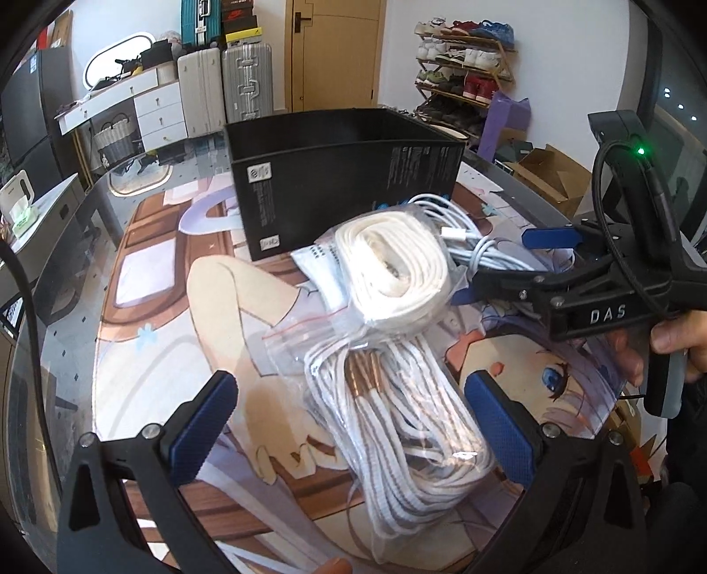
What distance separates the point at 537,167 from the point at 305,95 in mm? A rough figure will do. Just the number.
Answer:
2019
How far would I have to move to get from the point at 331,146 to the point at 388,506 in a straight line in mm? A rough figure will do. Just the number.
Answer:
181
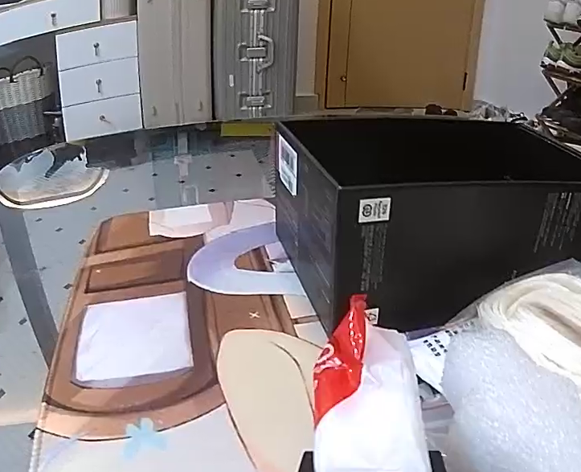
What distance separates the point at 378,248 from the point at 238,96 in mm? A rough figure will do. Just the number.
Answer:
1935
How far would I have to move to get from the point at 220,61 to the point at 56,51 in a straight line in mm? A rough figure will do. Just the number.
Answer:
693
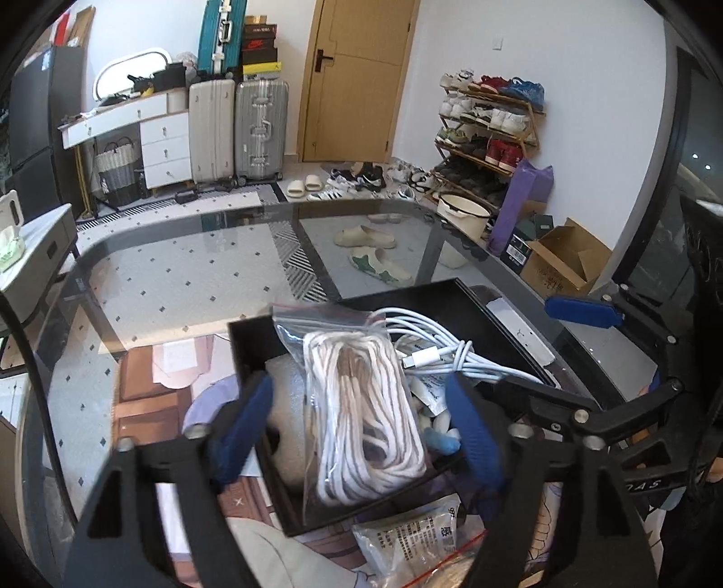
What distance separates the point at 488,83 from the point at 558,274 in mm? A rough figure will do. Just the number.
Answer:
1159
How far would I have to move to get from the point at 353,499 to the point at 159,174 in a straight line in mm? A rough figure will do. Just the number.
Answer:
2034
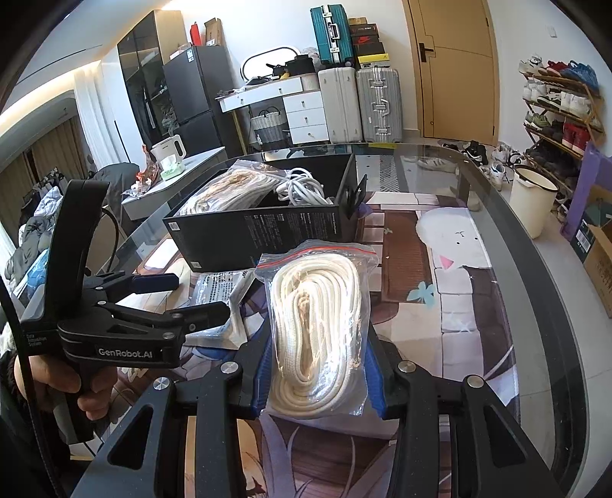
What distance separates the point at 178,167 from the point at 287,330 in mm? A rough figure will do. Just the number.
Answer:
1298
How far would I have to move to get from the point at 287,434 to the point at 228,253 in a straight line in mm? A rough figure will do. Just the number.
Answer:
156
